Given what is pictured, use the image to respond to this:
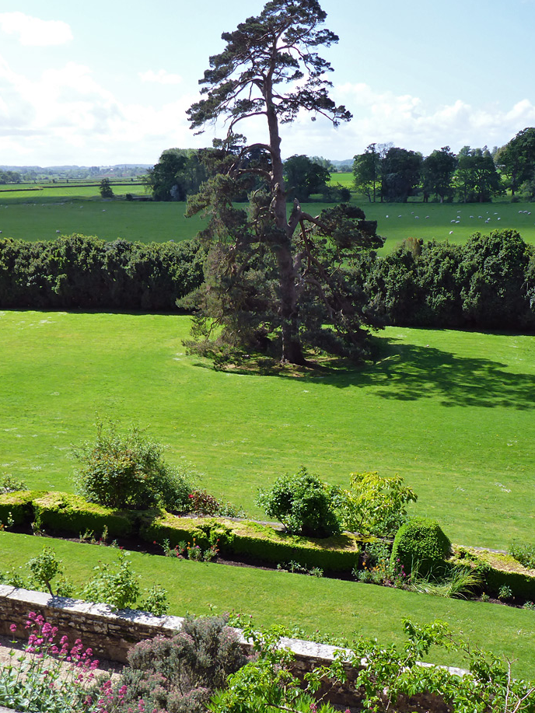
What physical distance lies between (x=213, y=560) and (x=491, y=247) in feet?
106

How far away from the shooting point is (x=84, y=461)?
12310 millimetres

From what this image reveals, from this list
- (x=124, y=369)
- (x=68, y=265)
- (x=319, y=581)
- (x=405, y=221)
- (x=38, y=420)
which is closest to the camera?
(x=319, y=581)

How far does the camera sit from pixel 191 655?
690cm

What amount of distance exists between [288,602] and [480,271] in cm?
3253

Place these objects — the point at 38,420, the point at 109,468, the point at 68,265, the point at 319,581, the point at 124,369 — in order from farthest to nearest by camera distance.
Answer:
the point at 68,265, the point at 124,369, the point at 38,420, the point at 109,468, the point at 319,581

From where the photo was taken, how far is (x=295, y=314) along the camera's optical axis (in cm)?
2932

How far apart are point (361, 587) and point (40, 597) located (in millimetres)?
4865

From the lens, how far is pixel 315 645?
7274 millimetres

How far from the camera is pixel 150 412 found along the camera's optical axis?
21.3m

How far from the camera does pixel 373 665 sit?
543 centimetres

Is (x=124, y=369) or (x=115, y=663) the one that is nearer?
(x=115, y=663)

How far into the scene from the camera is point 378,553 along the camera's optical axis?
10761 millimetres

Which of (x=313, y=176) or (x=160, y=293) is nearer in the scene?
(x=160, y=293)

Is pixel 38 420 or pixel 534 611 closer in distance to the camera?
pixel 534 611

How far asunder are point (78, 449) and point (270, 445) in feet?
22.2

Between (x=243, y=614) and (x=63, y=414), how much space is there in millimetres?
13855

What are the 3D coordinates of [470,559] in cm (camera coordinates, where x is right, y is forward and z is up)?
(352, 1041, -352)

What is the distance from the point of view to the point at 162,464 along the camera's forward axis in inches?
516

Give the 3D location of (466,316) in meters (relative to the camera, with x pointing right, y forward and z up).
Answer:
(12.58, 38.13, 2.50)

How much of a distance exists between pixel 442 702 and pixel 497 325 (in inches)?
1346

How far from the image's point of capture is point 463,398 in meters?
24.6

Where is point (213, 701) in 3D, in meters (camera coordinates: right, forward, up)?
(-0.53, 5.85, -3.38)
